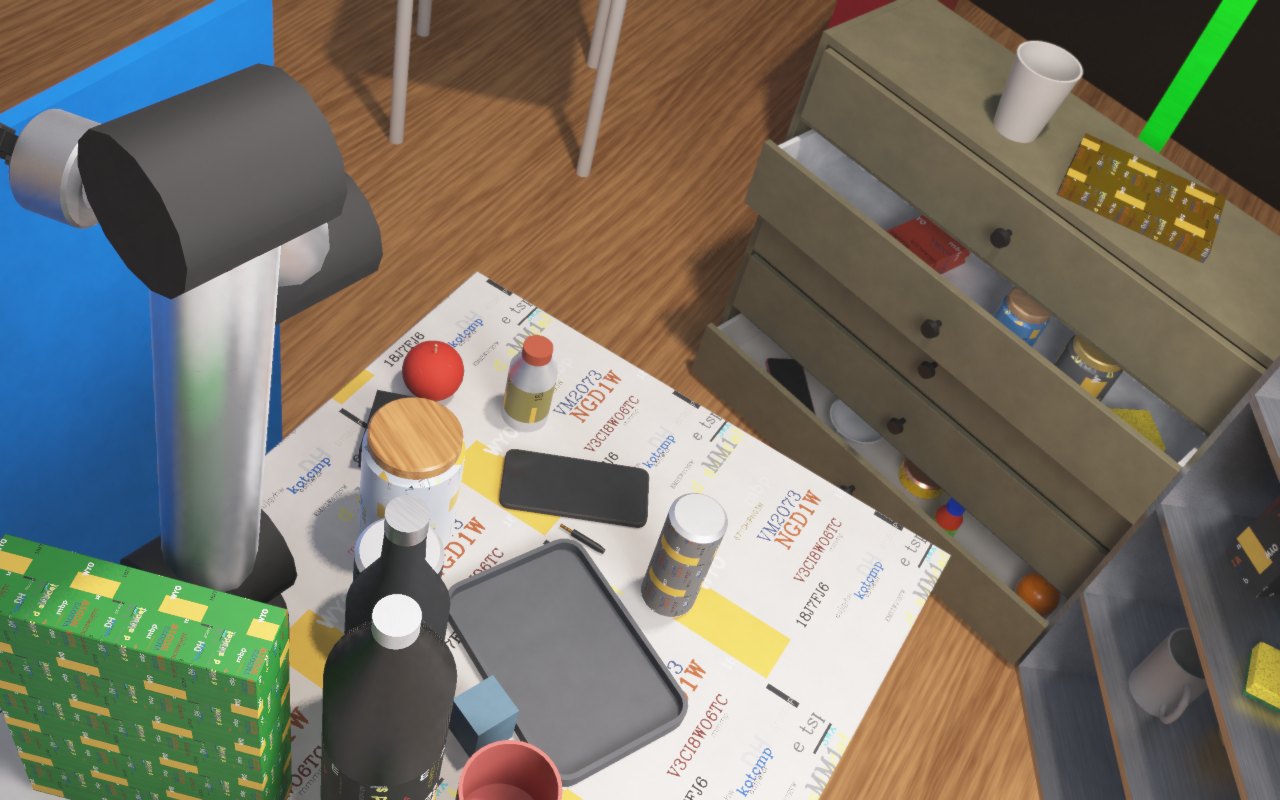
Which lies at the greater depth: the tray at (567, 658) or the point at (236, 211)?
tray at (567, 658)
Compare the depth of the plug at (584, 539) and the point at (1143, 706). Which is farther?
point at (1143, 706)
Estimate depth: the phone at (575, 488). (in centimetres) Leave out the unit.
125
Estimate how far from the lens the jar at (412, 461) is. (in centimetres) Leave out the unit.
107
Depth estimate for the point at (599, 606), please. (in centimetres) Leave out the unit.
118
